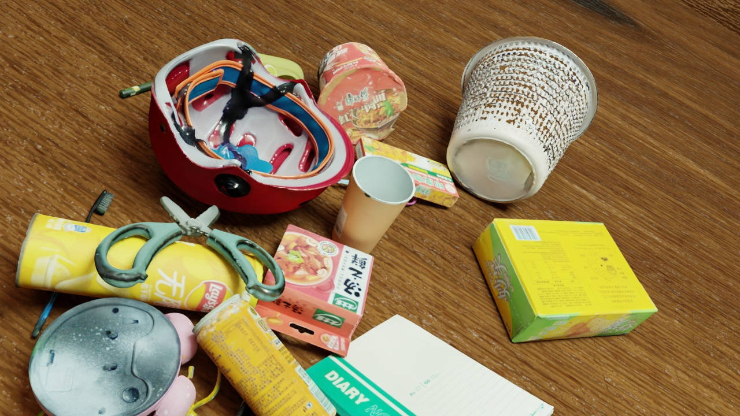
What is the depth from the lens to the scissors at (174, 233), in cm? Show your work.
Edges: (94, 255), (283, 273)
True size across the view ≈ 17.7 cm
Apparent size = √((283 - 94)² + (273 - 255)²) = 190 px
Focal length ≈ 530 px
Depth = focal length · true size / apparent size = 530 · 17.7 / 190 = 49.4 cm
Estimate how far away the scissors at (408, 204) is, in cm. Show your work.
Edges: (337, 182), (416, 203)
True size across the view ≈ 11.8 cm
Apparent size = √((416 - 337)² + (203 - 182)²) = 82 px
Depth = focal length · true size / apparent size = 530 · 11.8 / 82 = 76.3 cm
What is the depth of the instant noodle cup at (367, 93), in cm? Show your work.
Edges: (324, 55), (392, 130)
True size across the view ≈ 15.8 cm
Apparent size = √((392 - 324)² + (130 - 55)²) = 101 px
Depth = focal length · true size / apparent size = 530 · 15.8 / 101 = 82.9 cm
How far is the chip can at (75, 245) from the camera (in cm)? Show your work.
Edges: (20, 250), (243, 281)
True size across the view ≈ 22.3 cm
Apparent size = √((243 - 20)² + (281 - 250)²) = 225 px
Depth = focal length · true size / apparent size = 530 · 22.3 / 225 = 52.5 cm
